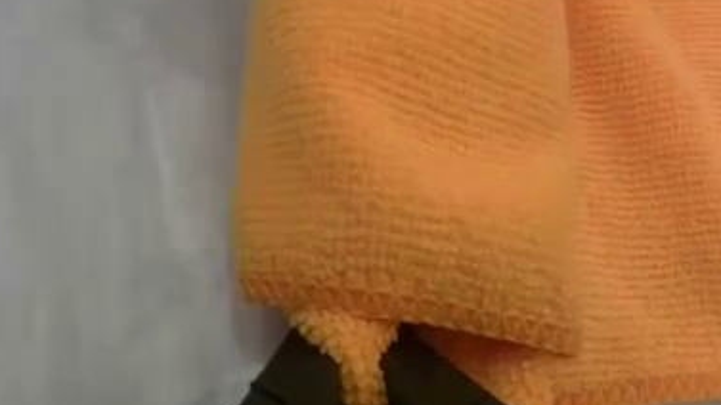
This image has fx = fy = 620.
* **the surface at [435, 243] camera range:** 9.4 centimeters.
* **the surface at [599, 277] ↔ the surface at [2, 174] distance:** 12.0 centimeters.
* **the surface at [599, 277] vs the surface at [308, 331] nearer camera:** The surface at [308, 331].
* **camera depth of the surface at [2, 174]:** 11.3 centimeters.
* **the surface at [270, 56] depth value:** 10.7 centimeters.
